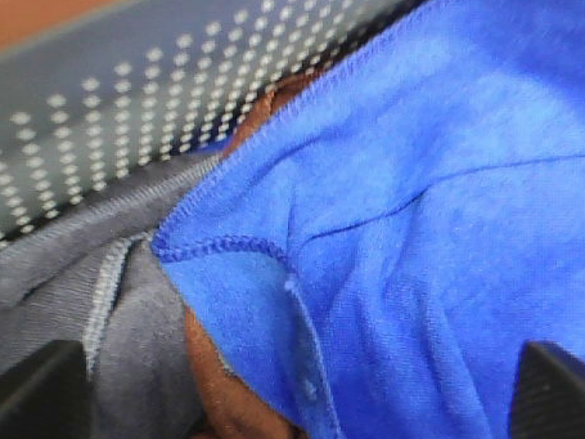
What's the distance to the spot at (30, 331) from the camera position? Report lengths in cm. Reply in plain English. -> I'd estimate 22.3 cm.
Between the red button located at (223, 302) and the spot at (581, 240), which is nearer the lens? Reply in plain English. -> I can't answer that: there isn't a red button in the photo.
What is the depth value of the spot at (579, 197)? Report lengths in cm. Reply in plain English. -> Approximately 25.3 cm.
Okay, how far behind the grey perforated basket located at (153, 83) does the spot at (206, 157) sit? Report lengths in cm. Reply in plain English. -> 6.8 cm farther.
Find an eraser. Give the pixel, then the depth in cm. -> I can't answer that: there isn't an eraser in the photo.
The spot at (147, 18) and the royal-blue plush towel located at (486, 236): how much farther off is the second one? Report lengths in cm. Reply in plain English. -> Looks like 7.6 cm.
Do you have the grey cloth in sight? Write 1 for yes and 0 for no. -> 1
